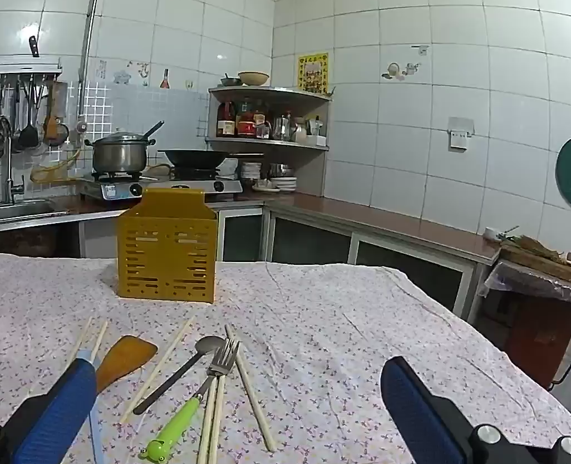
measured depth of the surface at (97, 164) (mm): 1270
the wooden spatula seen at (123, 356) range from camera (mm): 322
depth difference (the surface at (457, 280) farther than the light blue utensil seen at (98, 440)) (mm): 896
